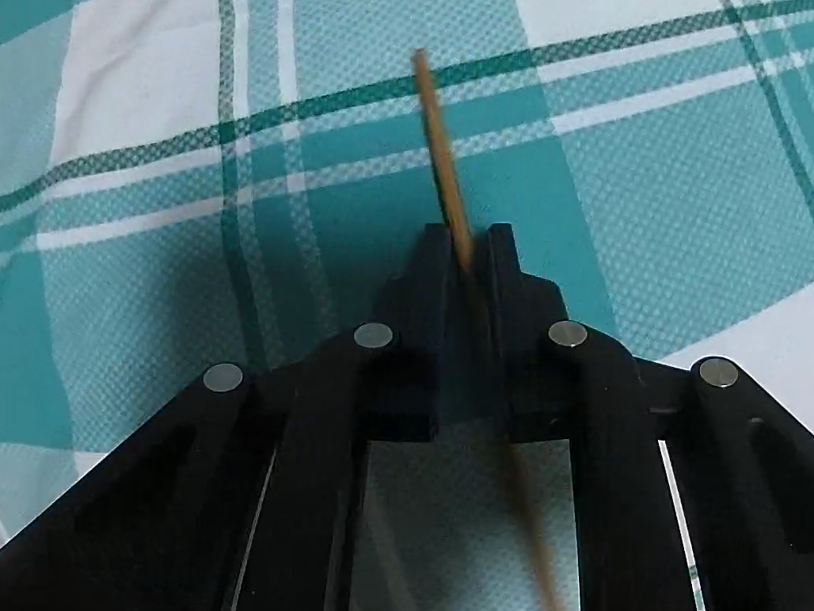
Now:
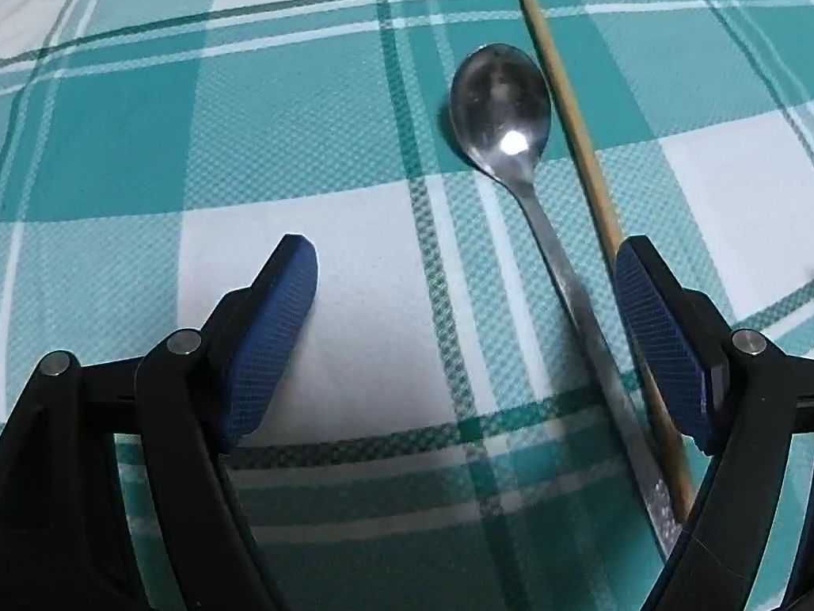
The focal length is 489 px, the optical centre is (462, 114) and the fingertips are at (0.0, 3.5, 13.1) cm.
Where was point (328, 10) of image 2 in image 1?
[693, 48]
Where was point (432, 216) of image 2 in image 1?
out of view
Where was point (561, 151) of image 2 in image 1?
out of view
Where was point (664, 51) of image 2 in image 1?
out of view
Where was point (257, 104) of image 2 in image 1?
[672, 204]
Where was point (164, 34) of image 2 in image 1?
[472, 94]
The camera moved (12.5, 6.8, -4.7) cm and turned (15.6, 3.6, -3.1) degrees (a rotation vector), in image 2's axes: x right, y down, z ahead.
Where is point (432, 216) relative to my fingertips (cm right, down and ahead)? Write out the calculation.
Same point in image 1: out of view, so can't triangulate
Depth by eye: about 14.7 cm
Right of the camera = (x - centre x) * depth / focal length = (432 - 462) * 14.7 / 489 = -0.9 cm
Down from the camera = (y - centre y) * depth / focal length = (216 - 114) * 14.7 / 489 = 3.1 cm
From the fingertips = (right, down, depth) - fingertips = (-0.9, 3.1, 14.7) - (0.0, 3.5, 13.1) = (-0.9, -0.4, 1.6) cm
Would closing now pinch that exact spot? no
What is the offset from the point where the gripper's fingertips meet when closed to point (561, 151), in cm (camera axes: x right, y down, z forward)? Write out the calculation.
Same point in image 1: out of view, so can't triangulate
Depth by eye: about 16.7 cm
Right of the camera = (x - centre x) * depth / focal length = (561 - 462) * 16.7 / 489 = 3.4 cm
Down from the camera = (y - centre y) * depth / focal length = (151 - 114) * 16.7 / 489 = 1.3 cm
From the fingertips = (right, down, depth) - fingertips = (3.4, 1.3, 16.7) - (0.0, 3.5, 13.1) = (3.4, -2.2, 3.6) cm
Would closing now pinch that exact spot? no
